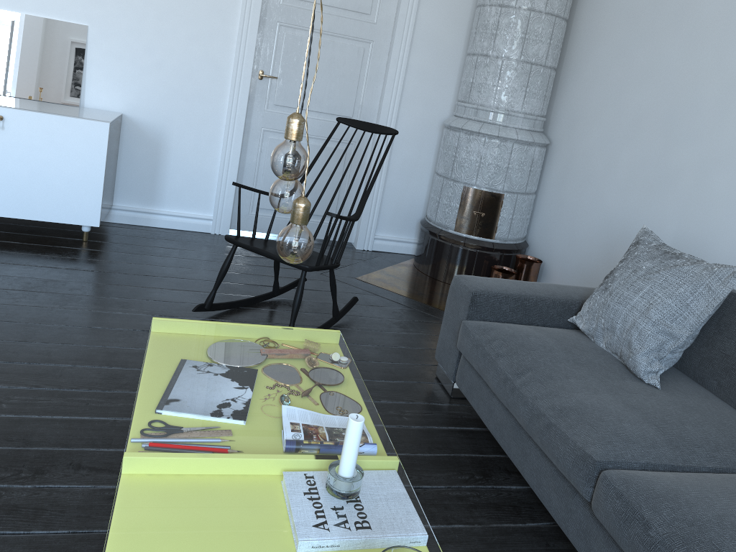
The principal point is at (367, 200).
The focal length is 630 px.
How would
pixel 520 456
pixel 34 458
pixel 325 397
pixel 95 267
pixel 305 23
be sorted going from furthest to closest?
pixel 325 397, pixel 305 23, pixel 95 267, pixel 520 456, pixel 34 458

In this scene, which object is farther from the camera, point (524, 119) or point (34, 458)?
point (524, 119)

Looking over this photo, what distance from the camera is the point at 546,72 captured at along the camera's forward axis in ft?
13.3

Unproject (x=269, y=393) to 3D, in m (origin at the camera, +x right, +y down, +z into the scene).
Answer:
(-1.59, 3.11, 10.21)

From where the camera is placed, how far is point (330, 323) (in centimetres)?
314

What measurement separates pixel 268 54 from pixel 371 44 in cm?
72

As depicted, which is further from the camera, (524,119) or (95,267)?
(524,119)

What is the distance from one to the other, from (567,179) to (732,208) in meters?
1.31

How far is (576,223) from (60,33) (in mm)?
3375

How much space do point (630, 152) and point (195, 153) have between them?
2720mm

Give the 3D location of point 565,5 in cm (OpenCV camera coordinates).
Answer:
(125, -124, 401)

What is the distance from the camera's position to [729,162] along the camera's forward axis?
283 cm

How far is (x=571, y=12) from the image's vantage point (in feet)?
13.9

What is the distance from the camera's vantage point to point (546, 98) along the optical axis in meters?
4.15

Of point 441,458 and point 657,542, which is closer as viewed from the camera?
point 657,542

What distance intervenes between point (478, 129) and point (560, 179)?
64cm

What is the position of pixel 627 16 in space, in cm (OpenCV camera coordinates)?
(150, -106, 366)

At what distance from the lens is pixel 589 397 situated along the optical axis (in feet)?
6.58

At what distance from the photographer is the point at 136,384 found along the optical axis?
2314mm

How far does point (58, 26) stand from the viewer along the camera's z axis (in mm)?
3881

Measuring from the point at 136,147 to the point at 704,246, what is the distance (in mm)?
3358

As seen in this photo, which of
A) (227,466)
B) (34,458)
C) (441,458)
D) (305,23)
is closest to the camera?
(34,458)

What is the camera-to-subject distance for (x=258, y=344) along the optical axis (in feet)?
33.2
